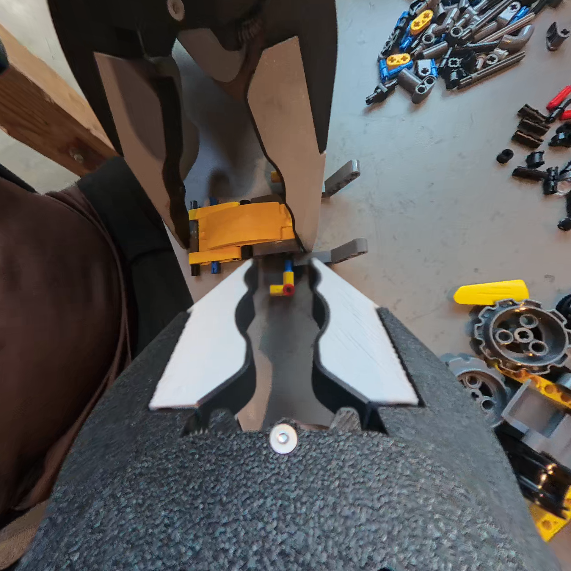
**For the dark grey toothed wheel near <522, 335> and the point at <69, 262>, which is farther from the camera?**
the point at <69, 262>

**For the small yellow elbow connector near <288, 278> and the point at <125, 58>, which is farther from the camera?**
the small yellow elbow connector near <288, 278>

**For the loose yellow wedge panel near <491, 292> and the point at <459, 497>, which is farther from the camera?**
the loose yellow wedge panel near <491, 292>

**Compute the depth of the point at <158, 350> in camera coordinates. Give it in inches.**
around 3.0 inches

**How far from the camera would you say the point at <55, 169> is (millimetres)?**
around 1068 millimetres

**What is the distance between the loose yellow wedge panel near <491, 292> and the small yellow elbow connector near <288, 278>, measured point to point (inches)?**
around 4.7 inches

